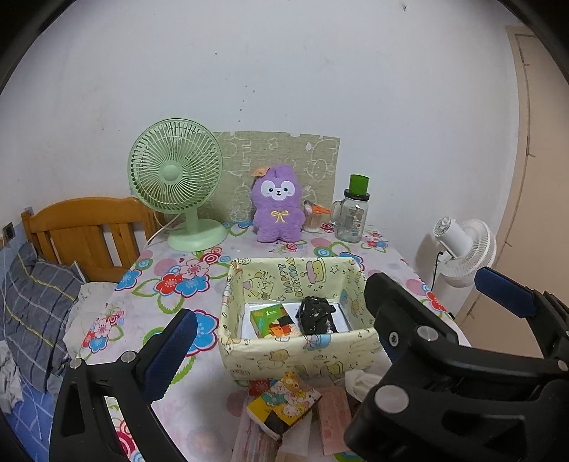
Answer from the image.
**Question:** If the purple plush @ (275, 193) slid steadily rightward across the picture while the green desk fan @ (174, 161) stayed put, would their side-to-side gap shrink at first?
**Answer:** No.

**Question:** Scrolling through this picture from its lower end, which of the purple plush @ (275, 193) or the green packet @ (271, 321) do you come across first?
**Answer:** The green packet.

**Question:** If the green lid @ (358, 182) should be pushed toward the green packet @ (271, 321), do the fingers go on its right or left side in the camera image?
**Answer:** Right.

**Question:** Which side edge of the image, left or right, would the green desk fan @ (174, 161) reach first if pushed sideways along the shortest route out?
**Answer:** Left.

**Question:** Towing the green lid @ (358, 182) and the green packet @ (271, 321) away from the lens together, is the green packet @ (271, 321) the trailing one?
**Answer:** Yes.

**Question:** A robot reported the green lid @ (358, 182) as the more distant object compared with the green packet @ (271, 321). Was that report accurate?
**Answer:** Yes.

